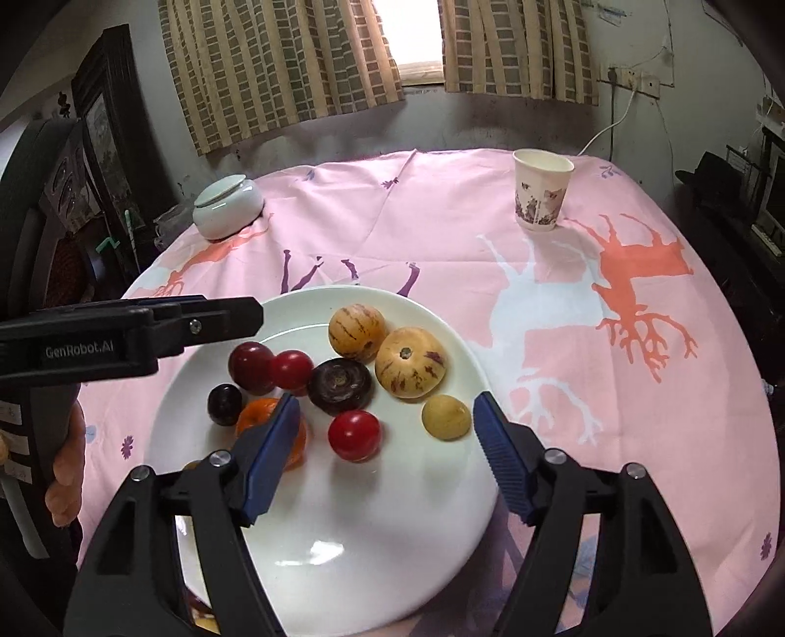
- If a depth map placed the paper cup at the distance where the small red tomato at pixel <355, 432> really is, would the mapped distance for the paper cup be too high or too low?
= too low
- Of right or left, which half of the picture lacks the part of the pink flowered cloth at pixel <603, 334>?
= left
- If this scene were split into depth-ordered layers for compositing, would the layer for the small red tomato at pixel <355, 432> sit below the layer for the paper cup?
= no
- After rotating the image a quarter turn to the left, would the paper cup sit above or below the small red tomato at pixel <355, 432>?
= above
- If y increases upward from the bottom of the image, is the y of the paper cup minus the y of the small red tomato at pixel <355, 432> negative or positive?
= positive
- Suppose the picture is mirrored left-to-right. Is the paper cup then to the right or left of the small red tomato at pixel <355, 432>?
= left
